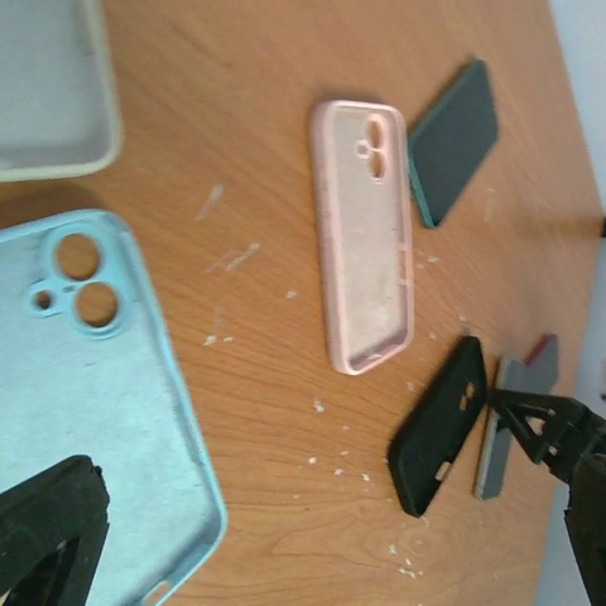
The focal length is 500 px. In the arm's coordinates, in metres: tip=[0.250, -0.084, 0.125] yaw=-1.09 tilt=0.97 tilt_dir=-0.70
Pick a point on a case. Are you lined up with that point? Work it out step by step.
Case: at (360, 138)
Where the gripper would land if it went straight down: (56, 384)
Gap right in the picture ≈ 0.169 m
Gap up in the picture ≈ 0.108 m
Picture right, in the arm's axes = (cos(yaw), sin(yaw)) = (cos(-1.09), sin(-1.09)) = (0.462, -0.887)
Picture up, in the arm's axes = (-sin(yaw), cos(yaw)) = (0.887, 0.462)
Move = gap right · picture right + gap up · picture up = 0.169 · (0.462, -0.887) + 0.108 · (0.887, 0.462) = (0.174, -0.100) m
New position = tip + move = (0.250, -0.084) + (0.174, -0.100) = (0.424, -0.184) m
Distance to move = √(0.174² + (-0.100)²) = 0.201 m
Lined up (within 0.02 m)? 0.201 ≥ 0.02, so no
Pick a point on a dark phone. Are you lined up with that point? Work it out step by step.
Dark phone: at (455, 135)
Where the gripper would land if it went straight down: (56, 384)
Gap right in the picture ≈ 0.283 m
Gap up in the picture ≈ 0.128 m
Picture right, in the arm's axes = (cos(yaw), sin(yaw)) = (cos(-1.09), sin(-1.09)) = (0.462, -0.887)
Picture up, in the arm's axes = (-sin(yaw), cos(yaw)) = (0.887, 0.462)
Move = gap right · picture right + gap up · picture up = 0.283 · (0.462, -0.887) + 0.128 · (0.887, 0.462) = (0.244, -0.192) m
New position = tip + move = (0.250, -0.084) + (0.244, -0.192) = (0.494, -0.276) m
Distance to move = √(0.244² + (-0.192)²) = 0.310 m
Lined up (within 0.02 m)? 0.310 ≥ 0.02, so no
